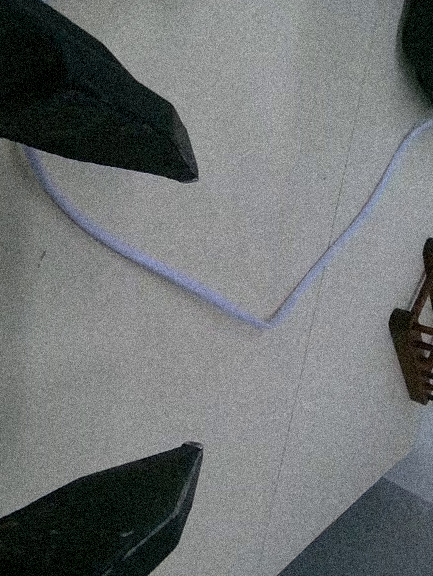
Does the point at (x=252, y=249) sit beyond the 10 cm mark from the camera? yes
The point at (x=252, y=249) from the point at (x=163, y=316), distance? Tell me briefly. Best guess: 6.4 cm.
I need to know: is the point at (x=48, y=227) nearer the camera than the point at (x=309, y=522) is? yes
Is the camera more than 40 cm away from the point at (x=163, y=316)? no
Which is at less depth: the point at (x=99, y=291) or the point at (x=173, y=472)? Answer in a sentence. The nearer one is the point at (x=173, y=472).
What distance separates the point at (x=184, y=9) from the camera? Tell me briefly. Roughly 14.4 cm from the viewpoint.
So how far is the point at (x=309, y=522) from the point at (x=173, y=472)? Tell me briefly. Close to 33.5 cm.
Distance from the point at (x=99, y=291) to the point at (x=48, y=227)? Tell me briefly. approx 3.1 cm
